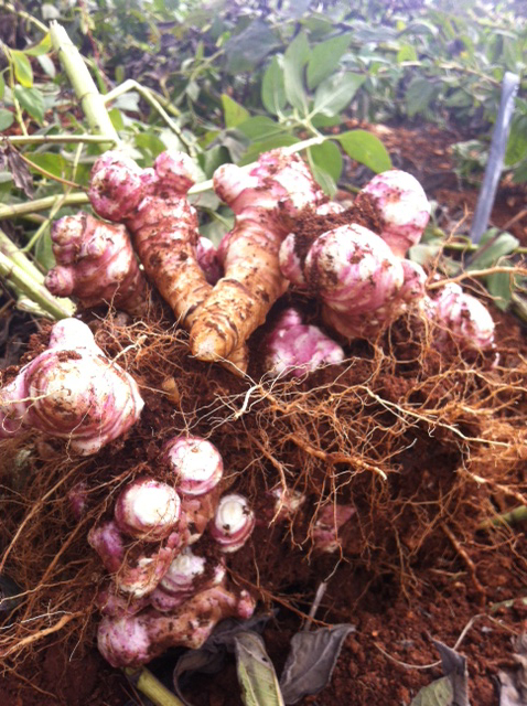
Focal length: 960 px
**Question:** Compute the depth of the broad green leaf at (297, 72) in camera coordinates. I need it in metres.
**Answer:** Around 0.777 metres

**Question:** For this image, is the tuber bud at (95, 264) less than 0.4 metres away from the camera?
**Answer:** No

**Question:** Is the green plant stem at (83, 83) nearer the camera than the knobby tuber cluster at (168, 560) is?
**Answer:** No

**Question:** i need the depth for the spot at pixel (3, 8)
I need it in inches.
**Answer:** Around 34.9 inches

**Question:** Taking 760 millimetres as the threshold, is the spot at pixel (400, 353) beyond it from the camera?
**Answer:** No

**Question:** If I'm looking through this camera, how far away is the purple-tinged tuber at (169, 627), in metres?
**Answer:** Around 0.522 metres

